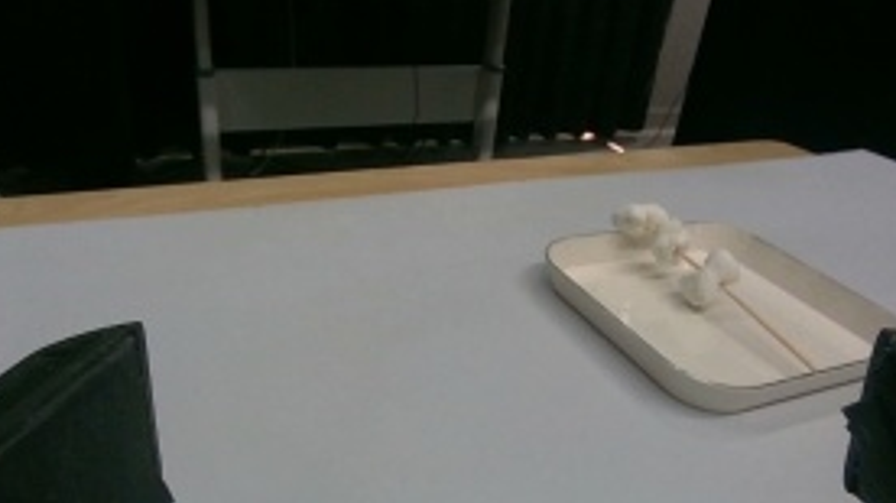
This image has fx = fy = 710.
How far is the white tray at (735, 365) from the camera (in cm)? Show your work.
True size: about 15.7 cm
Opposite edges: (577, 238), (837, 384)
Apparent size = sqrt((837 - 577)^2 + (384 - 238)^2) = 298 px
Depth = focal length * true size / apparent size = 710 * 15.7 / 298 = 37.4 cm
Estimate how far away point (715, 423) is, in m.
0.30
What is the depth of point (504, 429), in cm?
28.9
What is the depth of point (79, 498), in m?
0.07
